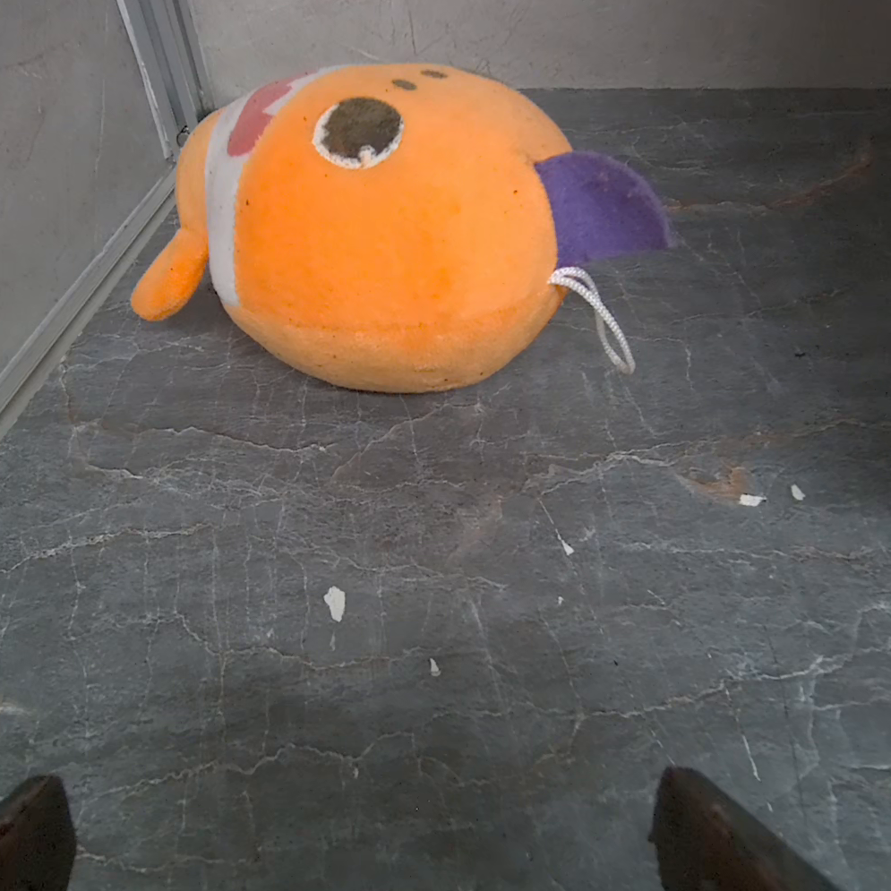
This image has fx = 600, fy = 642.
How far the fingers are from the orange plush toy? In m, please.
The gap is 0.123 meters.

